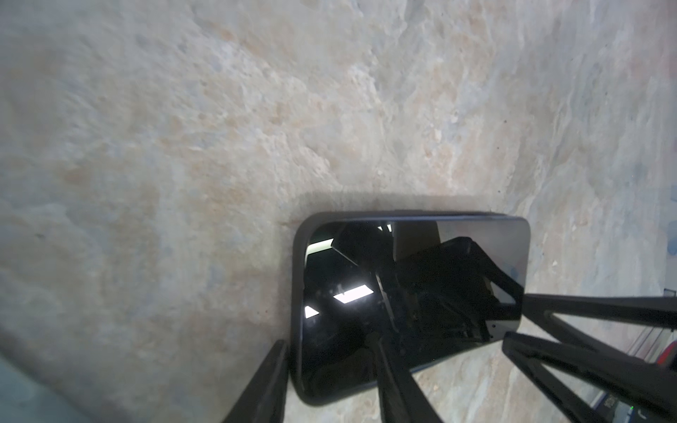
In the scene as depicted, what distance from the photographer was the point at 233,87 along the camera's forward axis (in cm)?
8.3

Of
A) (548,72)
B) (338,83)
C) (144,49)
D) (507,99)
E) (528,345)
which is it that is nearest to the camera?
(144,49)

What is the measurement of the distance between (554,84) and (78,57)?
0.902ft

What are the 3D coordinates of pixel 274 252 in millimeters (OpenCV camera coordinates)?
(-23, 13, 94)

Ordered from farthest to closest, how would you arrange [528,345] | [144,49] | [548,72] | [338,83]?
[548,72], [528,345], [338,83], [144,49]

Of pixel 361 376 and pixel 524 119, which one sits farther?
pixel 524 119

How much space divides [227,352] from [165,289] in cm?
3.2

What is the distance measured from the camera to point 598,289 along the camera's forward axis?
0.26 meters

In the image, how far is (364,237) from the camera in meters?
0.10

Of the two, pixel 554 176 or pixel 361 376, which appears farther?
pixel 554 176

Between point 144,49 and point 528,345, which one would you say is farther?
point 528,345

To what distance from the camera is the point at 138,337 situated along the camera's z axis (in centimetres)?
7.6

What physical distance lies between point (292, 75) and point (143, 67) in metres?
0.05

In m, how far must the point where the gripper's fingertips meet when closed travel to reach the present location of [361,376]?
0.02

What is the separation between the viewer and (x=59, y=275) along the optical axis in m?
0.07

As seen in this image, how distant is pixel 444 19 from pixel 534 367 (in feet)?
0.59

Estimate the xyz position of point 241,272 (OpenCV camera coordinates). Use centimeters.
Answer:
(-3.4, 1.9, 8.9)

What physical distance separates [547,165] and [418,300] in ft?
0.55

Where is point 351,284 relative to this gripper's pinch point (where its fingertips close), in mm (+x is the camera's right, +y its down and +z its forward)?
(9, -25, 3)

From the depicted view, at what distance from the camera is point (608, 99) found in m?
0.23

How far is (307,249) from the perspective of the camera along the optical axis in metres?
0.09

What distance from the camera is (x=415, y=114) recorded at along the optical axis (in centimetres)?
12.2

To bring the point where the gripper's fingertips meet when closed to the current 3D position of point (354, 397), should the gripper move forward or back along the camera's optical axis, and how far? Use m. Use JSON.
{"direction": "forward", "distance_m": 0.023}

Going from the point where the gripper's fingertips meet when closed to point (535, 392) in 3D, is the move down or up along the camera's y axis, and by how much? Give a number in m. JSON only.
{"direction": "down", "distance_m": 0.092}

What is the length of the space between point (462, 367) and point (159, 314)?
0.570 feet

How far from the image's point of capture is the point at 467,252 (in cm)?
12.4

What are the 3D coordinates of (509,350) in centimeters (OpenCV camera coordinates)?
(9.9, 7.0, 13.2)
